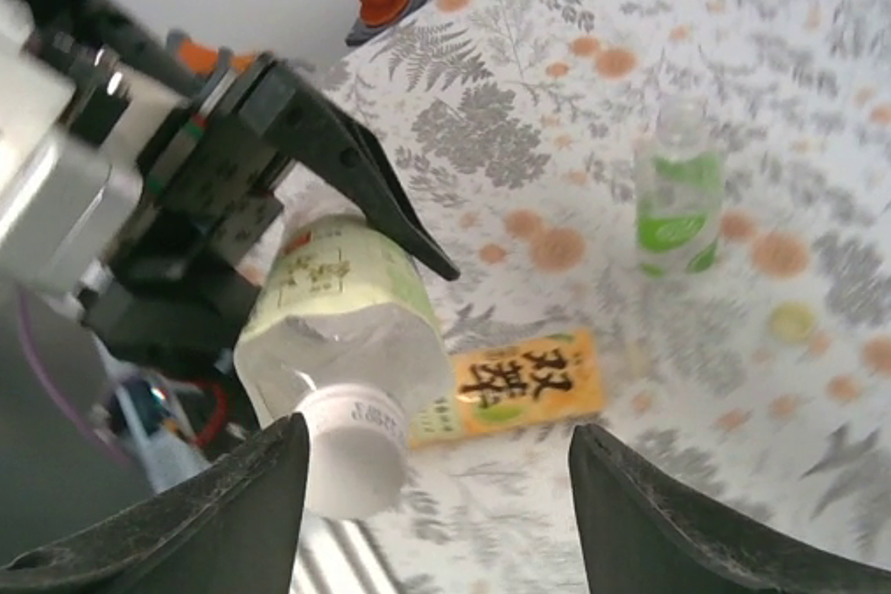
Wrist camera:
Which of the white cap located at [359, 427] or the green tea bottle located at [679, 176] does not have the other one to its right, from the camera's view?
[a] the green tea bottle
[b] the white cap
[a]

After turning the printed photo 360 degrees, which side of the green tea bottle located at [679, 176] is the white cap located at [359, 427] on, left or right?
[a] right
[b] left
[b]

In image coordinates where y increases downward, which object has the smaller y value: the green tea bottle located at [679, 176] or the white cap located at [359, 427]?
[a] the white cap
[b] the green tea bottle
[b]

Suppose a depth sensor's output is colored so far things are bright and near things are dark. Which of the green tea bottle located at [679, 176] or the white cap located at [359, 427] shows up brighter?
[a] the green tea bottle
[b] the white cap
[a]

